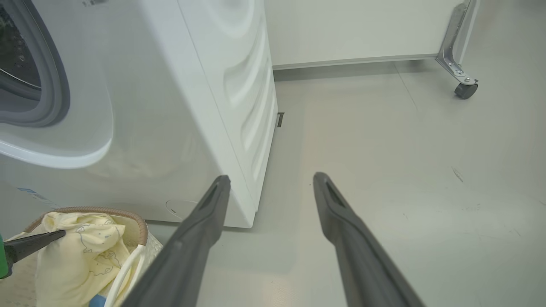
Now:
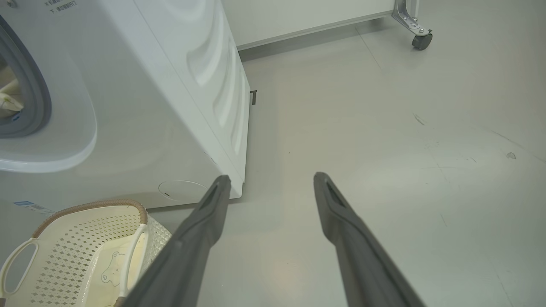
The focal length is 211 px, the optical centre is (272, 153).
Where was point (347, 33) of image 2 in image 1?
[385, 69]
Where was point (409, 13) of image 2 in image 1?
[454, 59]
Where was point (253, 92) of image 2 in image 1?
[280, 114]
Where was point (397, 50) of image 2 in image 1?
[438, 95]
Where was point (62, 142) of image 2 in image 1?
[76, 140]
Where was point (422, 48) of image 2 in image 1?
[465, 97]
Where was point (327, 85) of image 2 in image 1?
[359, 120]
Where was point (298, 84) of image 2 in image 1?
[328, 114]
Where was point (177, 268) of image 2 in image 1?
on the gripper
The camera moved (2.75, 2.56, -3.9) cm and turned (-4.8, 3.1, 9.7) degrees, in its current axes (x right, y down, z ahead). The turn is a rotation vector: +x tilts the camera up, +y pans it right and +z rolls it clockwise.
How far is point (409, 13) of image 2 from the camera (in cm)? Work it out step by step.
Same point in image 1: (454, 59)
Lens distortion: too large to triangulate
Estimated depth ≈ 75.4 cm
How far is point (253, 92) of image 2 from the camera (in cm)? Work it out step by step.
Same point in image 1: (280, 114)
Lens distortion: small
Without the rotation = (280, 114) rotated by (4.8, -3.1, -9.7) degrees = (260, 96)
Shift in x = 260 − 253 = 7 px, too small to triangulate
Estimated depth ≈ 74.5 cm
